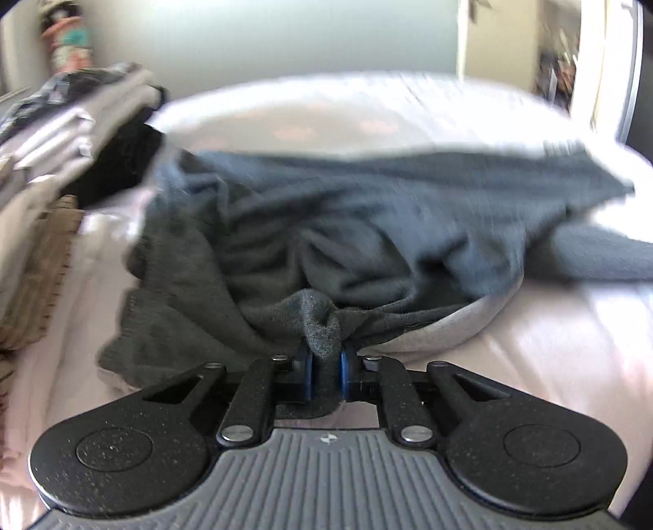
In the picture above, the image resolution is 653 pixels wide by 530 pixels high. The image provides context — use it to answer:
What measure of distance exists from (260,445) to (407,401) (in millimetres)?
39

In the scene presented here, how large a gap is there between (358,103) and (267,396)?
0.693 meters

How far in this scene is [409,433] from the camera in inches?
2.32

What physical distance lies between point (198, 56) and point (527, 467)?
2009 millimetres

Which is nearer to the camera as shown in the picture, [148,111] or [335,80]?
[148,111]

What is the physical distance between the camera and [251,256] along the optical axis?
0.230m

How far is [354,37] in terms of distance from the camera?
142.9 centimetres

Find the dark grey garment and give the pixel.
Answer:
(367,228)

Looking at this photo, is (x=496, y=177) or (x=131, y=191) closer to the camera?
(x=496, y=177)

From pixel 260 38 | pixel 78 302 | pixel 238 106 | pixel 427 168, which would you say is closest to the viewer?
pixel 78 302

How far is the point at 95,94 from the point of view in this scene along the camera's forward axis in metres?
0.257

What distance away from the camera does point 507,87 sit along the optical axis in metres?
0.979

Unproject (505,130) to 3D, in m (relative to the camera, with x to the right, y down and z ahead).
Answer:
(0.379, -0.304, 0.514)

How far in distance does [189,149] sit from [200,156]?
24.6cm

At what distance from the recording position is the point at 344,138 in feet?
1.492

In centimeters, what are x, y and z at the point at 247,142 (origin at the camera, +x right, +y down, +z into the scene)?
(-13.5, -22.0, 46.8)

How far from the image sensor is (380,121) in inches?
20.37

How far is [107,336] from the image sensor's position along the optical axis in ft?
0.699
